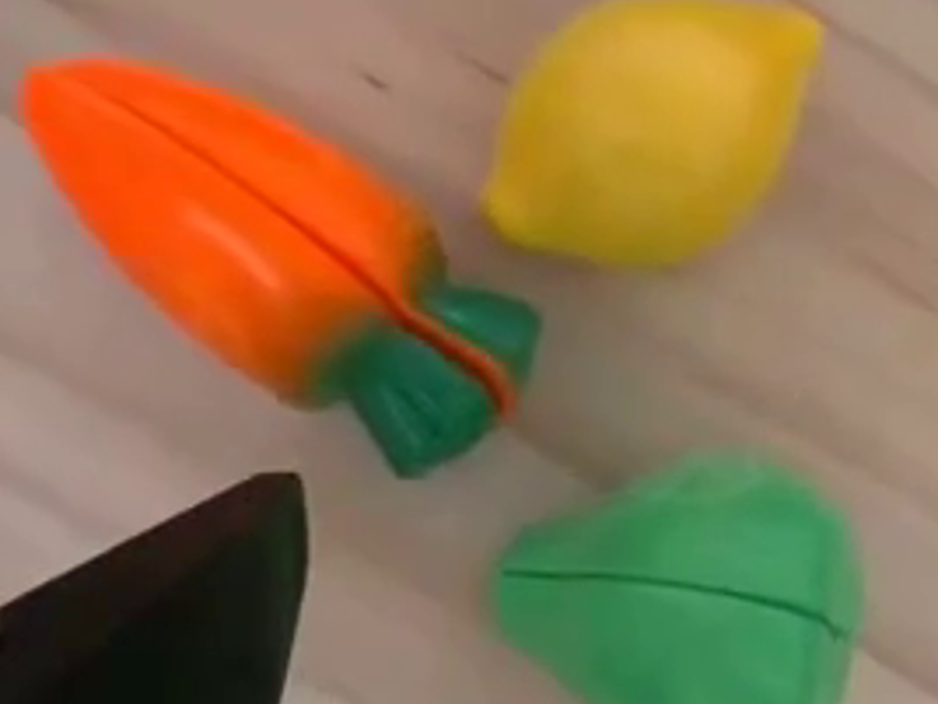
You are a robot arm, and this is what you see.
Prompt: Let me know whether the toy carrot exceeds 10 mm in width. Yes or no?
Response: Yes.

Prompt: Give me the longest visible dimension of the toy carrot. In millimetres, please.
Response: 93 mm.

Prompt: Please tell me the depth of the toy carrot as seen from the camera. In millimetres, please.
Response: 173 mm.

